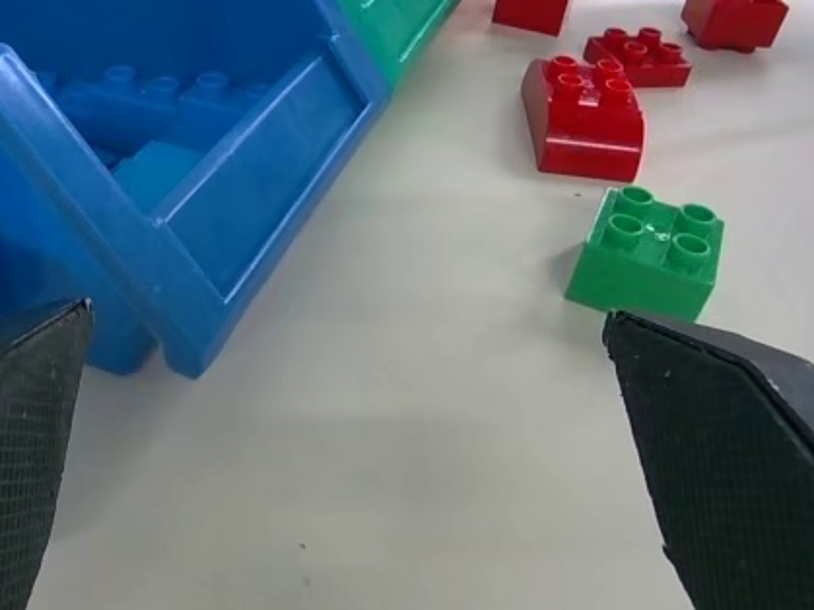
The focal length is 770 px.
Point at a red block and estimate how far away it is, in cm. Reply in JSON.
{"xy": [731, 16], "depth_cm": 33.5}
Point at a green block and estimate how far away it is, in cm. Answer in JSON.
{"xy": [649, 259], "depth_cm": 19.4}
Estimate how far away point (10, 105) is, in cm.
13.0
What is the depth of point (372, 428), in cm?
17.1
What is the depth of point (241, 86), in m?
0.233
